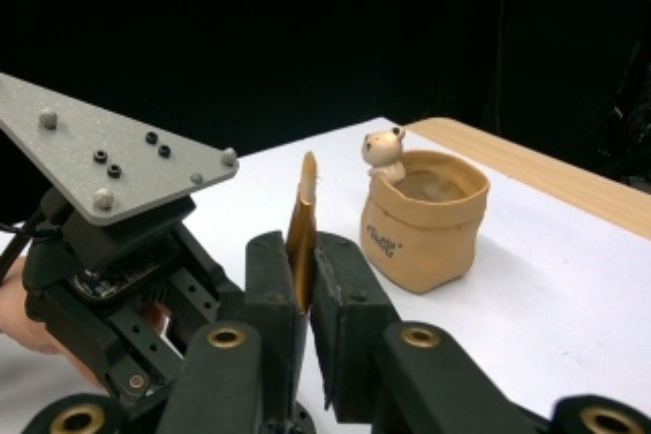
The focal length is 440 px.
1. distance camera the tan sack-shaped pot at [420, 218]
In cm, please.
27 cm.
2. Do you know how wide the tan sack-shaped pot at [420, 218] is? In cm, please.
7 cm.
